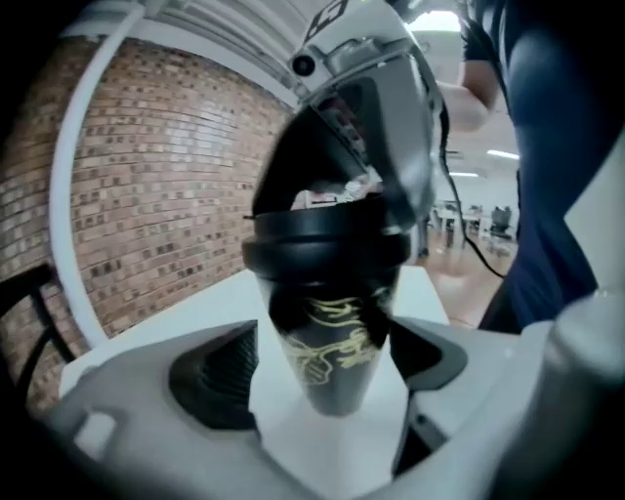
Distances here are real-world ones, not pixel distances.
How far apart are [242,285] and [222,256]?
0.730m

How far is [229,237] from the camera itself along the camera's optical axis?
1.010 metres

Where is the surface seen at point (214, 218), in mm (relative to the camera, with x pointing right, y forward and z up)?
(-710, 886, 206)

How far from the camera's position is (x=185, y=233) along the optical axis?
2.362 ft

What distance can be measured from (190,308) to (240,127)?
1.346 meters

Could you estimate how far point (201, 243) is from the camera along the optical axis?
822 millimetres

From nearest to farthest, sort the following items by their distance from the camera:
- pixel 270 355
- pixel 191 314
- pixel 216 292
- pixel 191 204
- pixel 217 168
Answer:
pixel 270 355 < pixel 191 314 < pixel 216 292 < pixel 191 204 < pixel 217 168

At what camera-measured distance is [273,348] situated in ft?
0.653

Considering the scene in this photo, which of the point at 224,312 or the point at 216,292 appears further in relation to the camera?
the point at 216,292

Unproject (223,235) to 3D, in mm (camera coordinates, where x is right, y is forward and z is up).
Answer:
(-682, 960, 88)

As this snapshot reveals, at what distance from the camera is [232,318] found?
0.263 m

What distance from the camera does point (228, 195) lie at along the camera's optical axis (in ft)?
3.145

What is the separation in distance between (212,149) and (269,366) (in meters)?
1.245

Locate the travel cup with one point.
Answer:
[331,336]

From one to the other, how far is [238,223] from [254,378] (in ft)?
3.695

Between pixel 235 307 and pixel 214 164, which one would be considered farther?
pixel 214 164

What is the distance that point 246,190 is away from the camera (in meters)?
1.098

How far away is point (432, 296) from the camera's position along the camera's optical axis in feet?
0.997

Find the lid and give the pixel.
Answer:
(327, 248)
